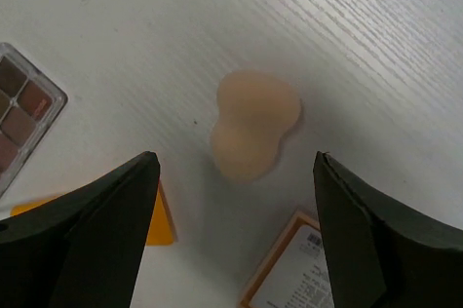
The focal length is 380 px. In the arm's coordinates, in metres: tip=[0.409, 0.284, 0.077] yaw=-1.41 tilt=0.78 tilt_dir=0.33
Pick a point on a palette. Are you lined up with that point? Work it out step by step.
Palette: pixel (5, 104)
Going straight down, the gripper lands at: (247, 149)
Gap right in the picture ≈ -0.150 m
Gap up in the picture ≈ 0.015 m
Picture right, in the arm's axes = (cos(yaw), sin(yaw)) = (cos(-1.41), sin(-1.41)) = (0.160, -0.987)
Picture up, in the arm's axes = (-sin(yaw), cos(yaw)) = (0.987, 0.160)
Move = gap right × picture right + gap up × picture up = -0.150 × (0.160, -0.987) + 0.015 × (0.987, 0.160) = (-0.009, 0.150) m
New position = tip + move = (0.409, 0.284) + (-0.009, 0.150) = (0.400, 0.434) m
Distance to move = √((-0.009)² + 0.150²) = 0.150 m
Lined up (within 0.02 m)? 0.150 ≥ 0.02, so no
